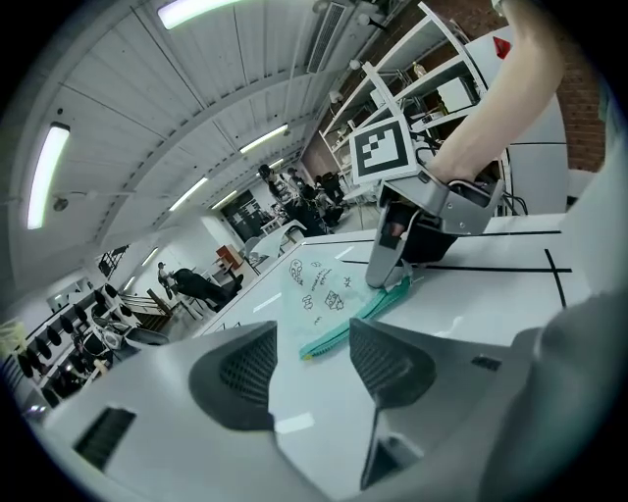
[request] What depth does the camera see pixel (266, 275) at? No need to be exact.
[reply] Roughly 49 cm.
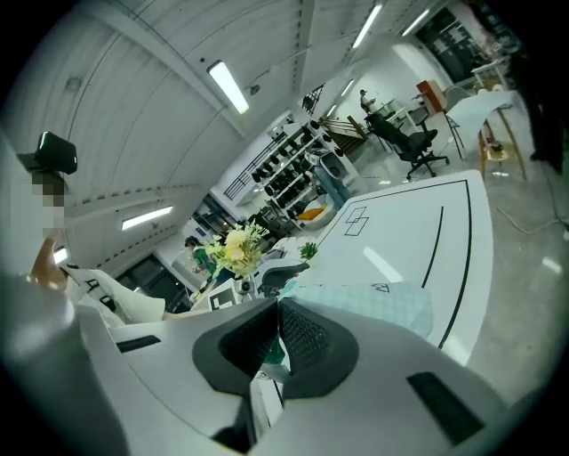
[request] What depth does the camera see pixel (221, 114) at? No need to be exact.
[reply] Roughly 166 cm.
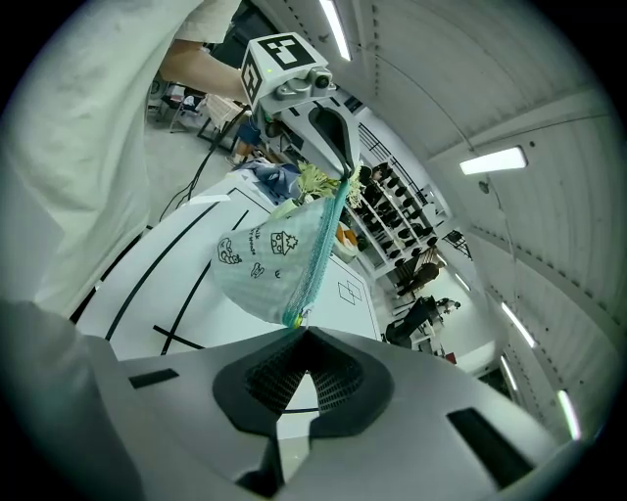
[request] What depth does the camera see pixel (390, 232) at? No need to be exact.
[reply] Roughly 288 cm.
